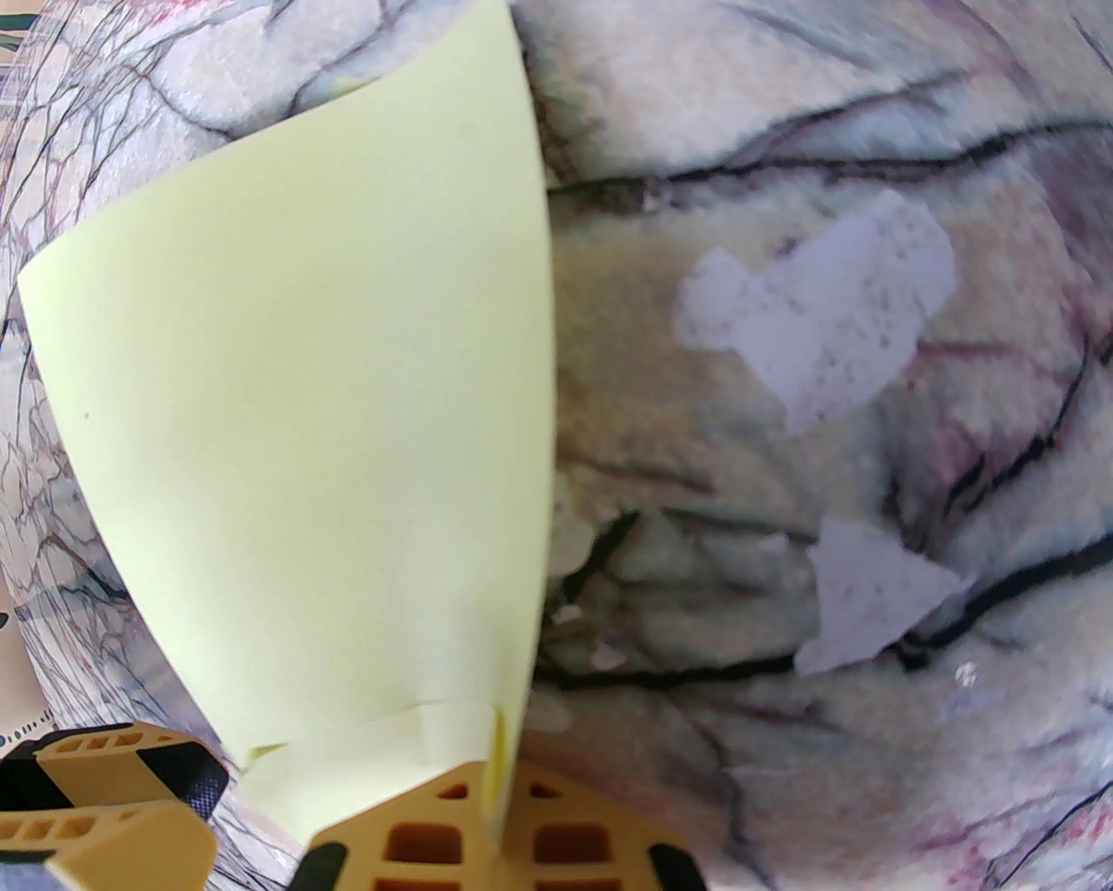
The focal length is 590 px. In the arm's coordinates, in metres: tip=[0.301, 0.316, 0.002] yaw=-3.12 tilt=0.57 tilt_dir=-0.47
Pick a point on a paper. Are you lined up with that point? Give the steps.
Paper: at (832, 320)
Where the gripper would land: (517, 741)
Gap right in the picture ≈ 0.041 m
Gap up in the picture ≈ 0.069 m
Picture right, in the arm's axes = (cos(yaw), sin(yaw)) = (cos(-3.12), sin(-3.12)) = (-1.000, -0.022)
Picture up, in the arm's axes = (-sin(yaw), cos(yaw)) = (0.022, -1.000)
Move = gap right * picture right + gap up * picture up = 0.041 * (-1.000, -0.022) + 0.069 * (0.022, -1.000) = (-0.039, -0.070) m
New position = tip + move = (0.301, 0.316) + (-0.039, -0.070) = (0.262, 0.246) m
Length of the move = sqrt((-0.039)^2 + (-0.070)^2) = 0.080 m
Lined up (within 0.02 m)? 0.080 >= 0.02, so no
